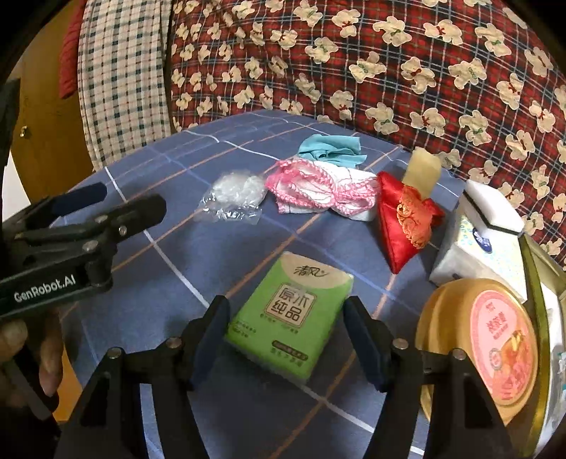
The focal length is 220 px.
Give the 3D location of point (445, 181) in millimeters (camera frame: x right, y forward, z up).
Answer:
(294, 307, 113)

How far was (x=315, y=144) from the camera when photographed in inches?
8.67

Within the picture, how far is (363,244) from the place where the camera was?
0.18m

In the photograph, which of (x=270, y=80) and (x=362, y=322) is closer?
(x=362, y=322)

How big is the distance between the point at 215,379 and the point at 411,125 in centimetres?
48.4

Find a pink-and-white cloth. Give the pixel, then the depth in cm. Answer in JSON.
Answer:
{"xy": [318, 190], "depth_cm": 18.0}

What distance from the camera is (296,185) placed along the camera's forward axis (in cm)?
17.9

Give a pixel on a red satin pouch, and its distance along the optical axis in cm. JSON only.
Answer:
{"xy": [403, 219], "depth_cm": 15.8}

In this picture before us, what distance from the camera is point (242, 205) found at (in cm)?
18.8

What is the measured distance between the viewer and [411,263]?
0.562 feet

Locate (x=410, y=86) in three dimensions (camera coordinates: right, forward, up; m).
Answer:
(0.234, 0.277, 0.294)

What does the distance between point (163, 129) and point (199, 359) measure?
94.6 cm

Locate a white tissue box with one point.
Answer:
(477, 254)

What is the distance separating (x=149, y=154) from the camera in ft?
0.96

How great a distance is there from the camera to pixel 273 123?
0.41 m

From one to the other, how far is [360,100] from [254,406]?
50.2cm

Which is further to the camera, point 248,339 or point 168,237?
point 168,237

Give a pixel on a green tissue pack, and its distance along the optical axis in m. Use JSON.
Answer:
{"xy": [288, 317], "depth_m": 0.103}

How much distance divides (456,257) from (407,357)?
4.47 inches

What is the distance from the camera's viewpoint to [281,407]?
0.307 feet

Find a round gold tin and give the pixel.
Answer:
(487,346)

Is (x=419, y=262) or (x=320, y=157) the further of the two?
(x=320, y=157)

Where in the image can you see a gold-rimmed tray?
(533, 282)
